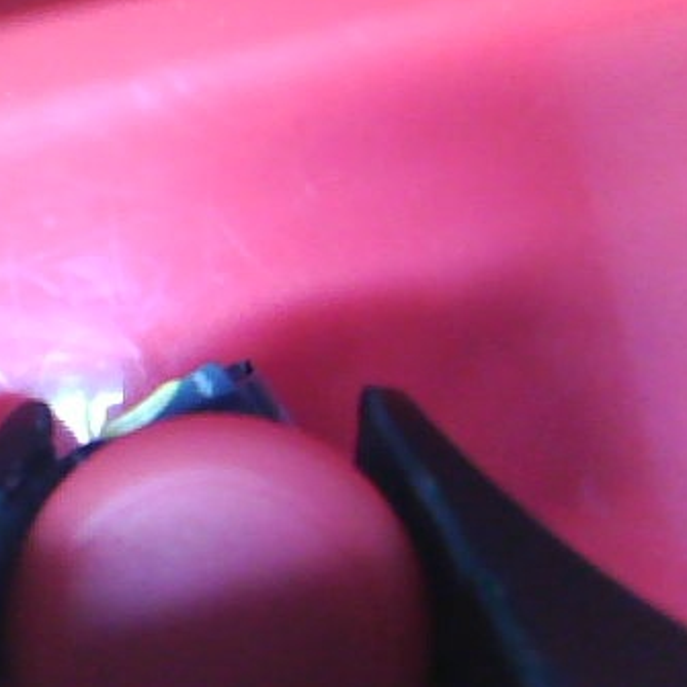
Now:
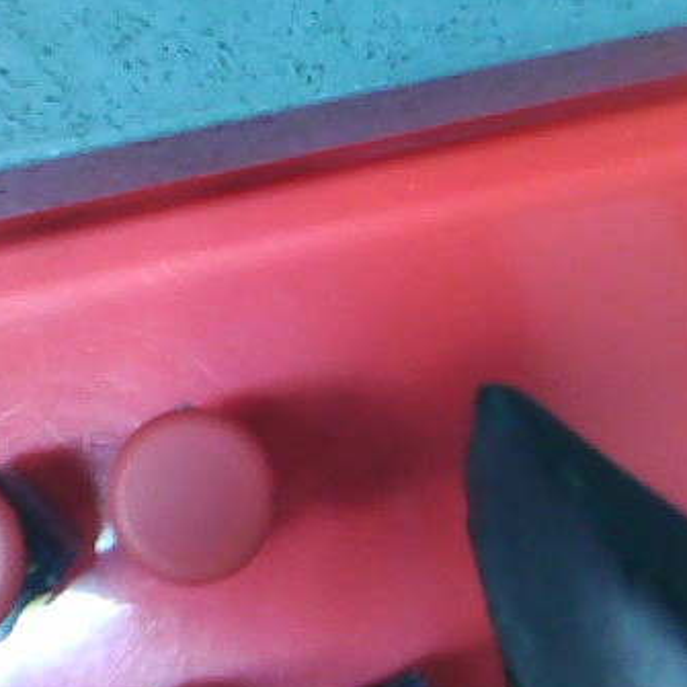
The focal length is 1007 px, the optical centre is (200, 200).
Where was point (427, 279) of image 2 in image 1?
[641, 93]
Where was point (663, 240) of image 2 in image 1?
out of view
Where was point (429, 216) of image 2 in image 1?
out of view
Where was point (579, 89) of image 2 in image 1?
out of view
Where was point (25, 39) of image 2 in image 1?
out of view
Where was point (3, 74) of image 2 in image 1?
out of view
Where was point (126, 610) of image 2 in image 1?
hidden
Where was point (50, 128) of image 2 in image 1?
out of view
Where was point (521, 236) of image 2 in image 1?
out of view
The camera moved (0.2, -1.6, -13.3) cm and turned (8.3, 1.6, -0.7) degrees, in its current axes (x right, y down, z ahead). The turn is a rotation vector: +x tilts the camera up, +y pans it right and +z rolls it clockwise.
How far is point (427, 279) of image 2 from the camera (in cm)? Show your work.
Match in image 1: (641, 93)
Lens distortion: small
Without the rotation = (641, 93) rotated by (-8.3, -1.6, 0.7) degrees = (606, 245)
Parallax in x = 606 - 427 = 179 px
Pixels from centre = 606 - 200 = 406 px
Depth = (focal length * move right - pixels from centre * move ahead) / parallax = (1007 * 0.2 - 406 * (-13.3)) / 179 = (201.4 - (-5399.8)) / 179 = 5601.2 / 179 = 31.3 cm
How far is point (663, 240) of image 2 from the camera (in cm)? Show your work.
Match in image 1: out of view, so can't triangulate
Estimated depth ~ 31.4 cm
